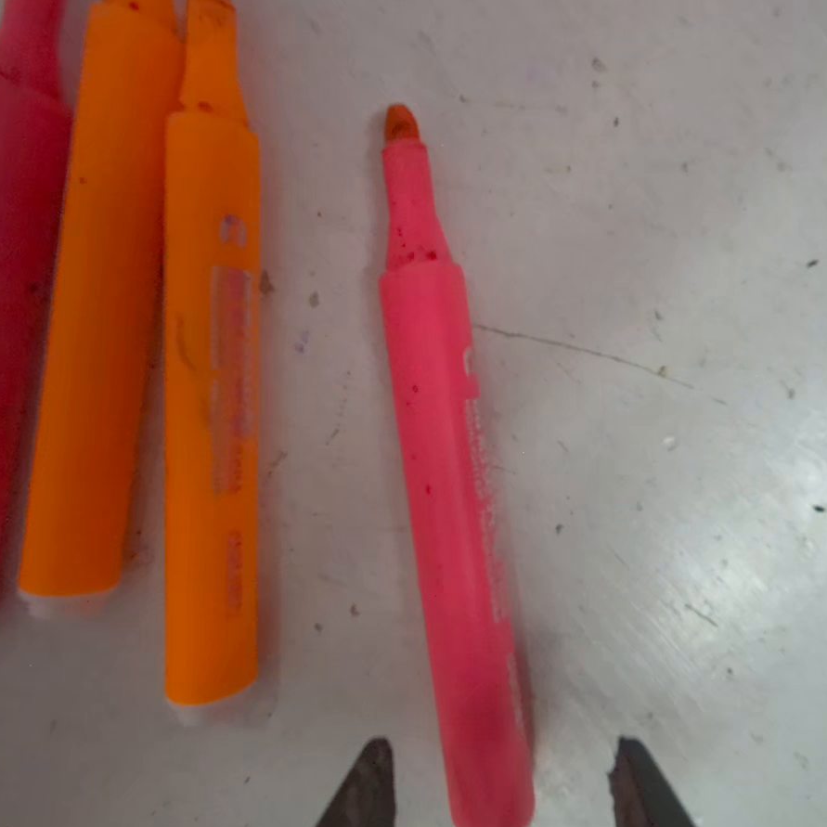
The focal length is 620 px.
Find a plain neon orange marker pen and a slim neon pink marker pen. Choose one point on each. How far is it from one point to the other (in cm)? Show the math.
Plain neon orange marker pen: at (208, 318), depth ≈ 10.3 cm
Slim neon pink marker pen: at (480, 713), depth ≈ 10.7 cm
Gap in the image plane ≈ 7.7 cm
Depth gap = 10.7 - 10.3 = 0.4 cm
Total distance = √(gap in the image plane² + depth gap²) = √(7.7² + 0.4²) = 7.7 cm
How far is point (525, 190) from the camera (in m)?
0.112
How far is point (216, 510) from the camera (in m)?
0.107
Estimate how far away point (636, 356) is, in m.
0.113
